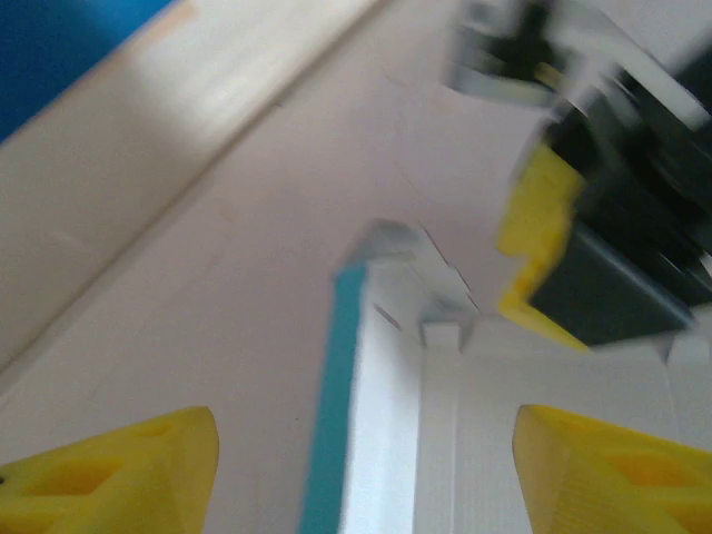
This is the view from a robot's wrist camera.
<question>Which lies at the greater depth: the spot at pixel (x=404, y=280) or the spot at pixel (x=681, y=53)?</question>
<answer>The spot at pixel (x=681, y=53).</answer>
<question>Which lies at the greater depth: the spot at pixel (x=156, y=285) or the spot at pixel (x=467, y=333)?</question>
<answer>The spot at pixel (x=156, y=285).</answer>
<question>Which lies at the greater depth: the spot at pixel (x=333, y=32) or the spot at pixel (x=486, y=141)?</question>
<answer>The spot at pixel (x=333, y=32).</answer>
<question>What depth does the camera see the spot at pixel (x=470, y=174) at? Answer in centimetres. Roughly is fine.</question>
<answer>About 38 centimeters.</answer>
